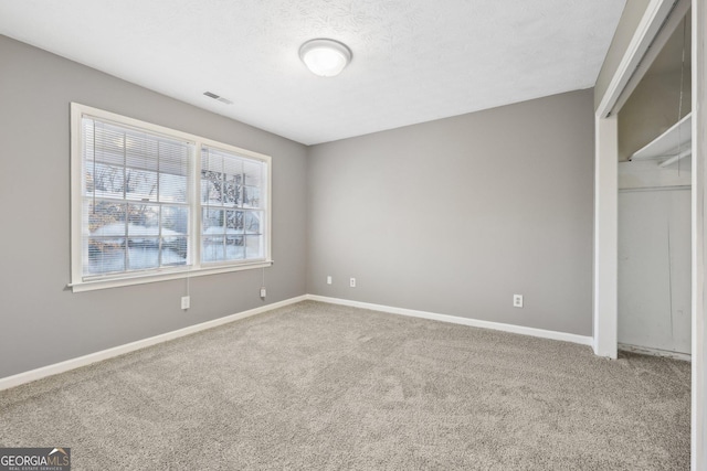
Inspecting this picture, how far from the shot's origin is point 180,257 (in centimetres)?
336

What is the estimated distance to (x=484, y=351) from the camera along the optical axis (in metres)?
2.91

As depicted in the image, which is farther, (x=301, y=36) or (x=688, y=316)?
(x=688, y=316)

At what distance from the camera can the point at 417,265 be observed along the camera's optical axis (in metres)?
4.06

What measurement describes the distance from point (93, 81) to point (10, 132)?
77 cm

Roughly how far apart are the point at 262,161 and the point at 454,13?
3.01 m

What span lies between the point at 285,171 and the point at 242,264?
1.55 metres

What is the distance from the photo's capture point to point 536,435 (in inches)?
67.6

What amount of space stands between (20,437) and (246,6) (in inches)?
112

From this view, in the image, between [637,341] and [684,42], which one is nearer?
[684,42]

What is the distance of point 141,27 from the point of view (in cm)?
212

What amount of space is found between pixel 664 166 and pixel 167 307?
4943mm

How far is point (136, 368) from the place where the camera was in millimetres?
2516

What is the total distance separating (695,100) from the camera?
108 centimetres

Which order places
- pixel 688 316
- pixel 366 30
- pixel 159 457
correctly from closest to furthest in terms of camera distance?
pixel 159 457 → pixel 366 30 → pixel 688 316

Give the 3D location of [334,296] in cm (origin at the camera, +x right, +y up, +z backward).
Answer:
(-30, -95, -479)

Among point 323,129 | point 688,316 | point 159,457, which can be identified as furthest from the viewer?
point 323,129

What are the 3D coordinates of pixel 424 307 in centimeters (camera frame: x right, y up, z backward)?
(94, -94, -401)

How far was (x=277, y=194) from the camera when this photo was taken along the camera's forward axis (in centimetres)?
449

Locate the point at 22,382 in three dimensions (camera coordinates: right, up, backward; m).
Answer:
(-2.45, -1.09, -2.26)

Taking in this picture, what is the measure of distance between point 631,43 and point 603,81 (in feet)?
3.18

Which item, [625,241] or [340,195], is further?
[340,195]

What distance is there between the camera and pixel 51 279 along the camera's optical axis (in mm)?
2422
